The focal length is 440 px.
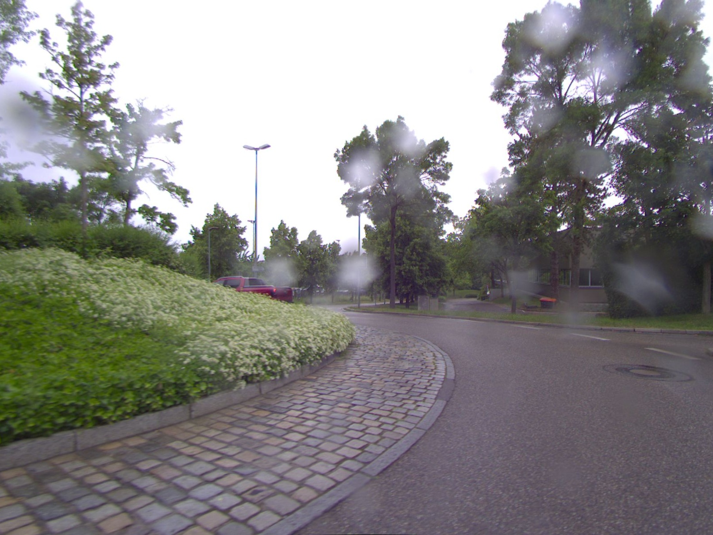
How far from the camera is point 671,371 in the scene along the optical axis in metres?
6.81

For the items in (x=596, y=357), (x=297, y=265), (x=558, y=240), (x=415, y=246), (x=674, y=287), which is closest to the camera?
(x=596, y=357)

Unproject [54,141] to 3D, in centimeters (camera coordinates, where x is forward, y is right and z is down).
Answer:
(756, -506, -203)

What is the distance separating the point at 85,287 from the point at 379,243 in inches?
1068

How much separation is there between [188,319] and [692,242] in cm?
2627

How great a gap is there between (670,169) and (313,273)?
4354 cm

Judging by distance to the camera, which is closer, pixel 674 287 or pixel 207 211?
pixel 674 287

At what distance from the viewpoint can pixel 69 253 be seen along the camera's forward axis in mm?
7304

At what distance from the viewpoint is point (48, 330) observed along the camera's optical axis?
4761 millimetres

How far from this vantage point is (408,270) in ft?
102

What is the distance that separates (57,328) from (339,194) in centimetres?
2045

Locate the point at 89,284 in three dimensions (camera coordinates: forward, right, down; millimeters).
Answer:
(6470, -3841, 238)

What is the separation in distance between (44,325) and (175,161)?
9.24m

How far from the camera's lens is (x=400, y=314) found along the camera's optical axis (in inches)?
744

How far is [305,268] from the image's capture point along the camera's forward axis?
190 feet

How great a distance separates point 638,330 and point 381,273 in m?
22.3

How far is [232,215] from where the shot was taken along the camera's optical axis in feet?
129

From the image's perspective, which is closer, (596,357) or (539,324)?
(596,357)

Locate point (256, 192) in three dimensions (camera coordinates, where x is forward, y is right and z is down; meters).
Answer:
(29.93, -6.74, -4.88)

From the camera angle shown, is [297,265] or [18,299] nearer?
[18,299]

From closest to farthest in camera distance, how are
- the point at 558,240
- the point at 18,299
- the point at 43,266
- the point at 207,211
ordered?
1. the point at 18,299
2. the point at 43,266
3. the point at 558,240
4. the point at 207,211

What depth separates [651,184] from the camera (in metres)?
20.4

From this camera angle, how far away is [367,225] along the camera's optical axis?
43.2m
